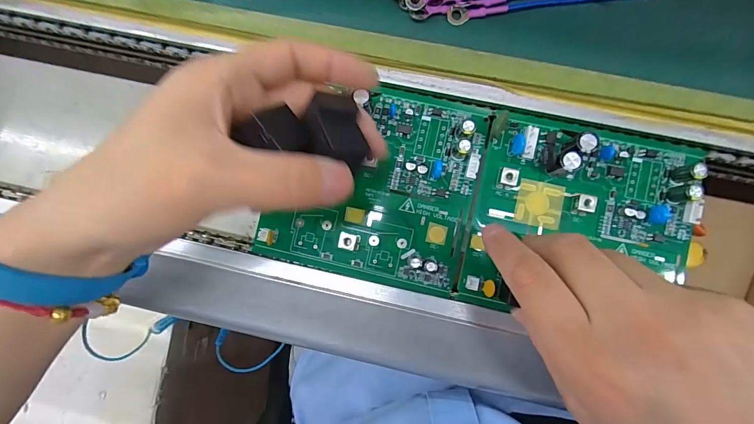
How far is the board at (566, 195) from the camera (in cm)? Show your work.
Endpoints: (473, 201), (691, 244)
Actual span ≈ 13.2 cm
Span in the image = √((691 − 473)² + (244 − 201)²) = 222 px
Focal length ≈ 360 px
Distance from the camera = focal length × actual span / span in the image = 360 × 13.2 / 222 = 21.4 cm
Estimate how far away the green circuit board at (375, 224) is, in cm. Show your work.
Endpoints: (257, 221), (458, 266)
Actual span ≈ 12.9 cm
Span in the image = √((458 − 257)² + (266 − 221)²) = 206 px
Distance from the camera = focal length × actual span / span in the image = 360 × 12.9 / 206 = 22.5 cm
